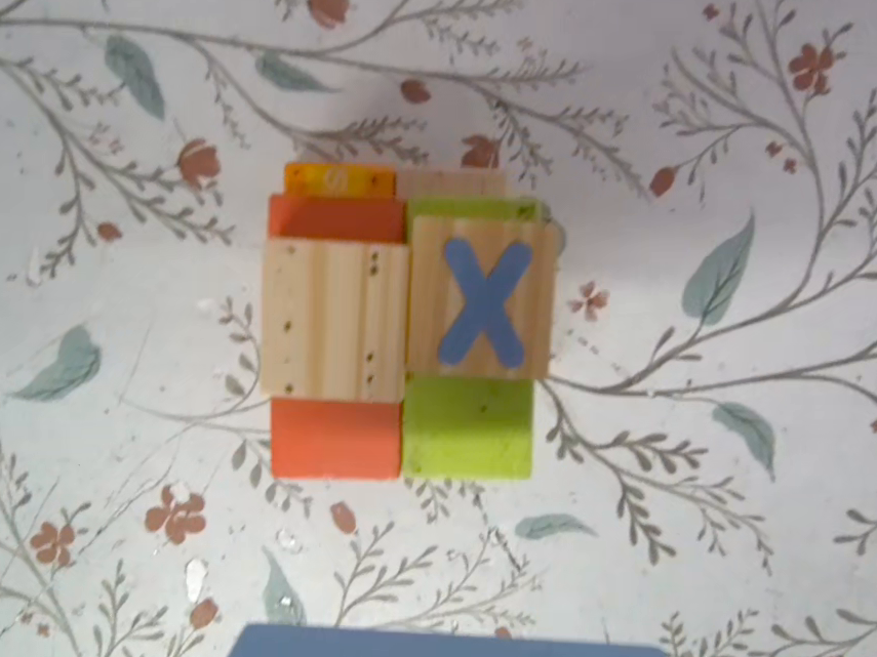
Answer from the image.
> The orange block located at (327, 438) is not as close as the green block located at (465, 420) to which side edge of the photo, right or left? Return JSON.
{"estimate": "right"}
> Which of the natural block located at (334, 288) or the orange block located at (327, 438) would a wiper moving downward from the image's top border reach sooner? Return JSON.
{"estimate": "the natural block"}
> Suppose a hand passes sideways just in front of the lens, blocking the green block located at (465, 420) later than the orange block located at (327, 438). From which side, right or left, did it enter? Return JSON.
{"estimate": "left"}
